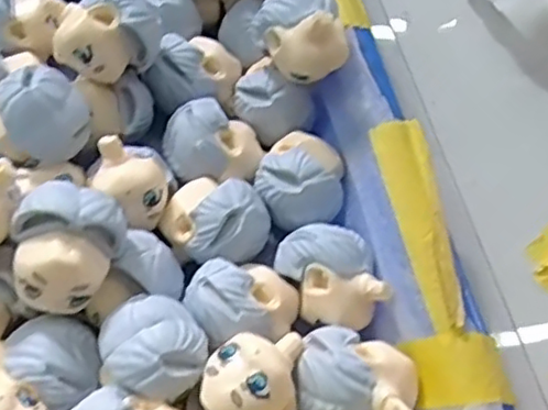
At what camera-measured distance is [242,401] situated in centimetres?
13.9

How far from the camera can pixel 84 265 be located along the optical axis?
144 millimetres

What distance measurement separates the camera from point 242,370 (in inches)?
5.59

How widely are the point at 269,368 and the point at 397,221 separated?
0.161ft

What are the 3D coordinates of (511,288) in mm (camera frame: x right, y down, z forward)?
(65, 23, 191)

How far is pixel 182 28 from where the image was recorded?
207 millimetres

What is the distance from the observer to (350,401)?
14.6 centimetres

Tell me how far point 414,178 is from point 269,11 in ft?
0.188

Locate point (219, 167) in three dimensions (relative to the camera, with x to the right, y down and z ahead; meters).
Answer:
(-0.014, -0.010, 0.181)

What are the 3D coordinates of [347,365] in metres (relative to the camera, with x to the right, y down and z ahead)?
(0.016, 0.034, 0.147)

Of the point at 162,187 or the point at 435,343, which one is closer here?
the point at 435,343

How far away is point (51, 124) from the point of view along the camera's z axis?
164mm

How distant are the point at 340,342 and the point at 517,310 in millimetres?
62

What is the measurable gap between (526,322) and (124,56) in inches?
5.03

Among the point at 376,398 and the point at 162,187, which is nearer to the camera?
the point at 376,398

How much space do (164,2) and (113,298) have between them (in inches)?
3.69

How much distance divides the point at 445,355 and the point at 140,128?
0.334 feet

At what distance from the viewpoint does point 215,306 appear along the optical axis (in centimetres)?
15.5

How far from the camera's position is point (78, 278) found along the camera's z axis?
0.470 ft

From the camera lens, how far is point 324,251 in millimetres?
162

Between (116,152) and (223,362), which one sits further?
(116,152)
